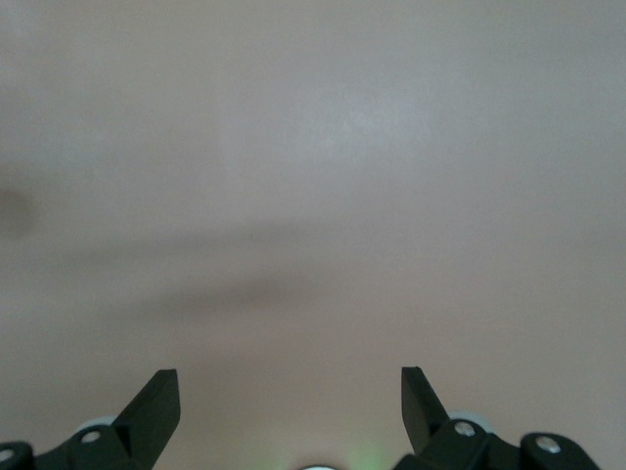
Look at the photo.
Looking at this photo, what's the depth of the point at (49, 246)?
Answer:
about 62.6 centimetres
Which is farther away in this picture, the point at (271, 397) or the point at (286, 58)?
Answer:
the point at (271, 397)
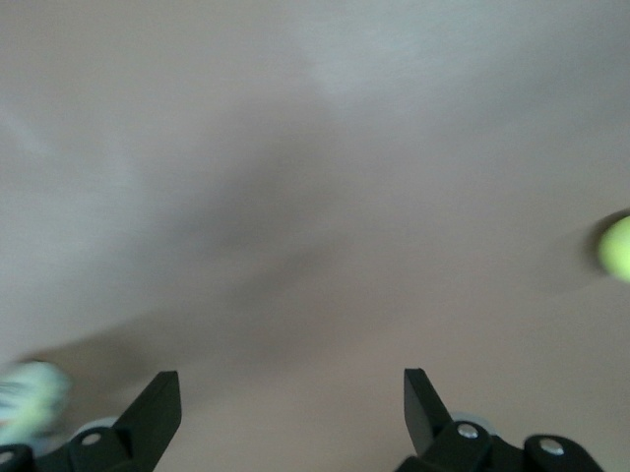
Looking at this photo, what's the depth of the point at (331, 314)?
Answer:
about 43.2 centimetres
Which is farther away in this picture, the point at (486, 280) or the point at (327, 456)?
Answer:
the point at (327, 456)
